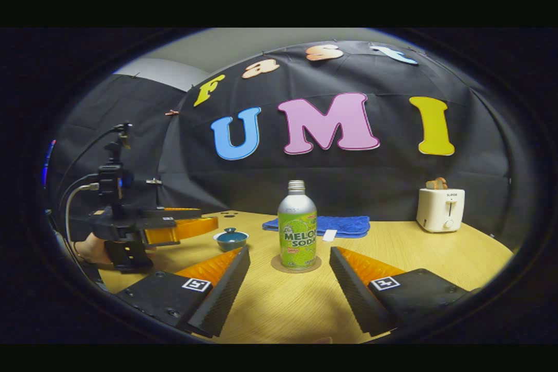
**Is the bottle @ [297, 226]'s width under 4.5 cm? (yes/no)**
No.

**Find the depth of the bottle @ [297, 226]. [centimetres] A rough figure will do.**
Approximately 24 cm.

